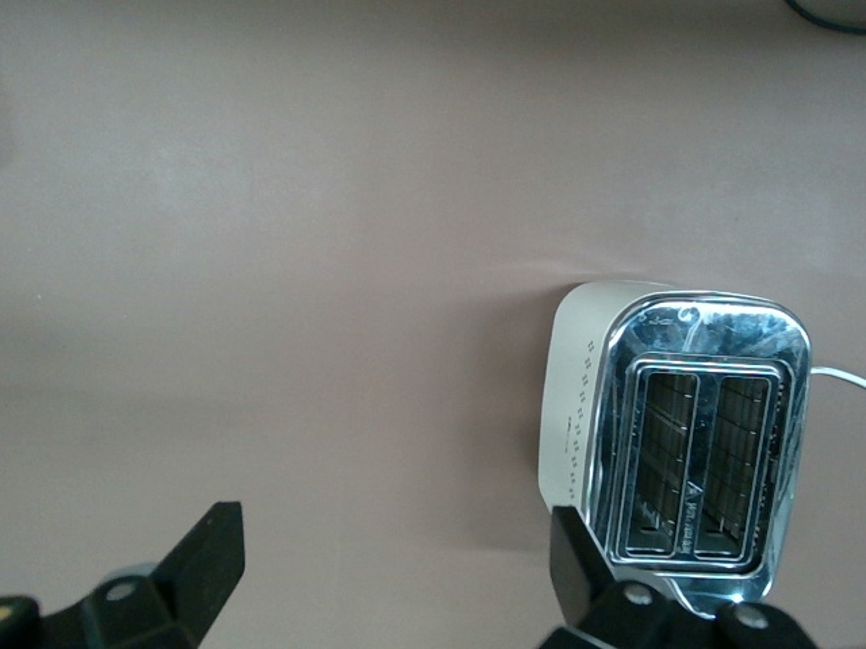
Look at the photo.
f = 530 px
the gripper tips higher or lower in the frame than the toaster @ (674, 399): lower
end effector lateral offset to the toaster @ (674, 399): 19 cm to the right
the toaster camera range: 38 cm
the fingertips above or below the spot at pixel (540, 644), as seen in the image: above
